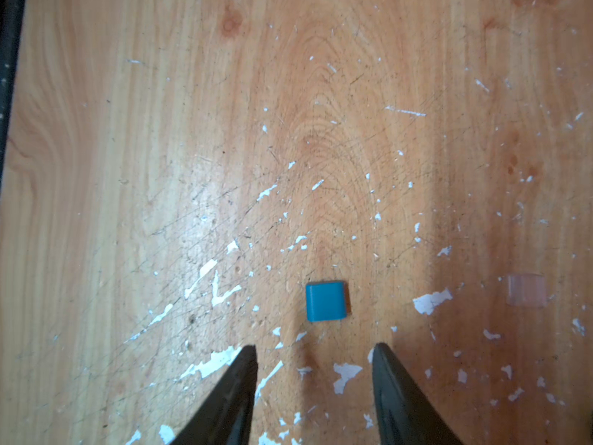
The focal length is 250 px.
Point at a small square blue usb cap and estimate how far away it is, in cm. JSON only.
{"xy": [325, 301], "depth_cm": 12.1}
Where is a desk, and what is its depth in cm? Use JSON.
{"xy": [159, 154], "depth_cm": 13.3}
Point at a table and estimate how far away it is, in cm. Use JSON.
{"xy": [121, 154], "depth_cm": 13.4}
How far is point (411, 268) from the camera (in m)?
0.13
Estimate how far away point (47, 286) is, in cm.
13.0
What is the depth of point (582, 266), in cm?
12.8
